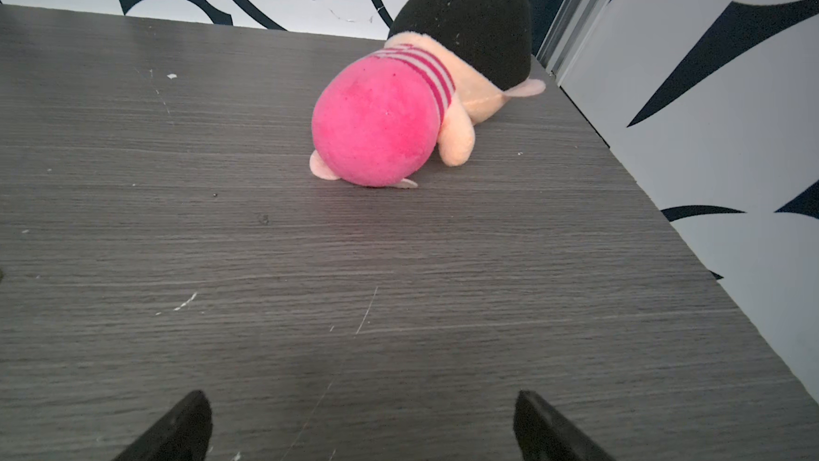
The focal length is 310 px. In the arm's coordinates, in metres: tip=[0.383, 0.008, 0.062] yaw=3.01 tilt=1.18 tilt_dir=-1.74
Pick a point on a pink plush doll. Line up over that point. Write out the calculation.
Pink plush doll: pixel (401, 113)
Spot straight below the gripper: (351, 438)
Gap right in the picture ≈ 0.023 m
Gap up in the picture ≈ 0.136 m
Picture right, in the arm's axes = (cos(yaw), sin(yaw)) = (cos(3.01), sin(3.01)) = (-0.991, 0.131)
Picture up, in the arm's axes = (-sin(yaw), cos(yaw)) = (-0.131, -0.991)
Move = gap right × picture right + gap up × picture up = 0.023 × (-0.991, 0.131) + 0.136 × (-0.131, -0.991) = (-0.041, -0.132) m
New position = tip + move = (0.383, 0.008) + (-0.041, -0.132) = (0.342, -0.124) m
Length of the move = √((-0.041)² + (-0.132)²) = 0.138 m
Lined up already (within 0.02 m)? 0.138 ≥ 0.02, so no
